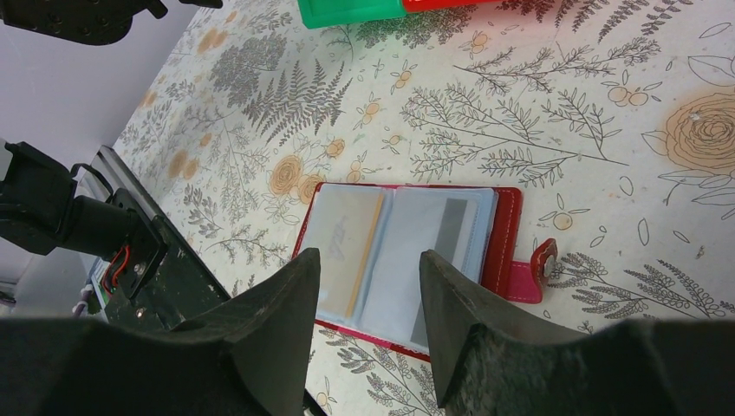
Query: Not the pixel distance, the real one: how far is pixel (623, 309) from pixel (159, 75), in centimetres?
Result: 71.5 centimetres
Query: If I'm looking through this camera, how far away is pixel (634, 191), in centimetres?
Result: 18.1 centimetres
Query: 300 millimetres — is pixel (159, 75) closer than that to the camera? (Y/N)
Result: N
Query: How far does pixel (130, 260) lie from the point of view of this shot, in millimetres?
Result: 427 millimetres
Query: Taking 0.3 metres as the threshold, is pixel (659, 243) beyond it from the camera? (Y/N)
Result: N
